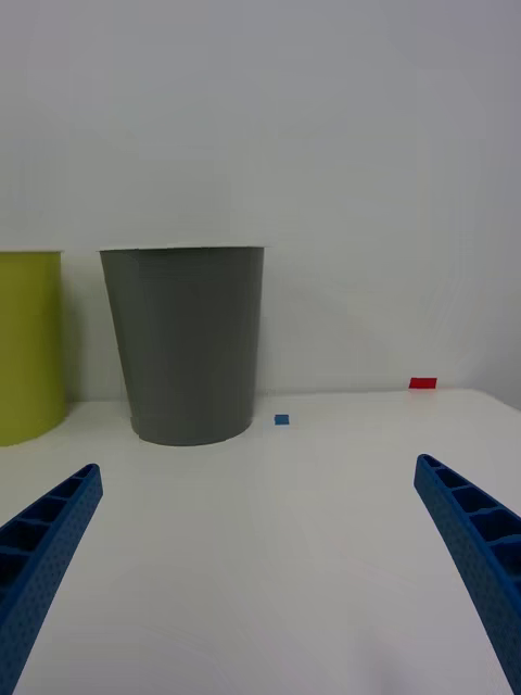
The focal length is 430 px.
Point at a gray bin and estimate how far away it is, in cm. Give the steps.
Position in the image: (187, 341)
Edges: (182, 249), (182, 444)
Size in the image = 444 - 249 = 195 px
True size ≈ 22.4 cm
Depth = focal length × true size / size in the image = 430 × 22.4 / 195 = 49.4 cm
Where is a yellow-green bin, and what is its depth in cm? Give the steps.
Position in the image: (32, 375)
Edges: (33, 252), (33, 437)
Size in the image = 437 - 252 = 185 px
True size ≈ 22.6 cm
Depth = focal length × true size / size in the image = 430 × 22.6 / 185 = 52.5 cm
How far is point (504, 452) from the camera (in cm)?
47.3
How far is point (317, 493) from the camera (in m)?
0.398
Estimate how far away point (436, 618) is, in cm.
25.8
